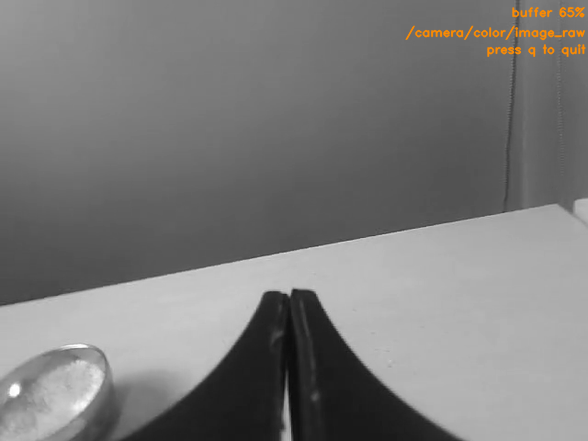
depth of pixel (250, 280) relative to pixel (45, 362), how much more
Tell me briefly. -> About 17.2 centimeters.
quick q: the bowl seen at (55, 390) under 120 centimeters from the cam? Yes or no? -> Yes
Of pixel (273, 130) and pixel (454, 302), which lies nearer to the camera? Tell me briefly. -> Pixel (454, 302), it seems.
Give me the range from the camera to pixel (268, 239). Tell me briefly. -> 104.8 centimeters.
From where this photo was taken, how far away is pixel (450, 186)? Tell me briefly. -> 101.6 centimeters or so.
